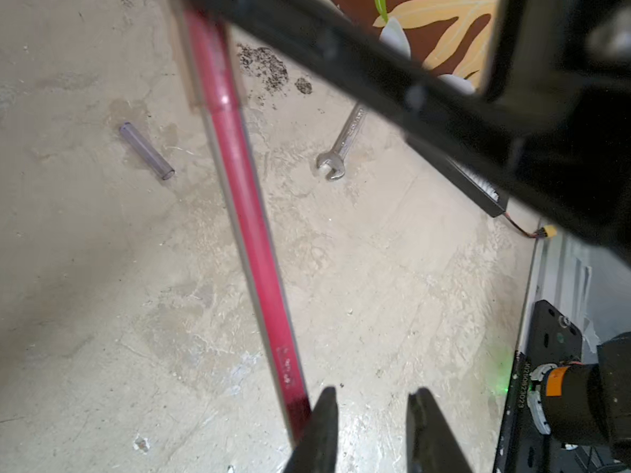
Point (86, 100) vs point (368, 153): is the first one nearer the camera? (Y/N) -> Y
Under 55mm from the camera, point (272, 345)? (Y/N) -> N
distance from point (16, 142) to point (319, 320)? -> 230mm
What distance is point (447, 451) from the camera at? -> 72mm
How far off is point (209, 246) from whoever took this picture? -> 284mm
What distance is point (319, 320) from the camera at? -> 295mm
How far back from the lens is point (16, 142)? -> 264mm
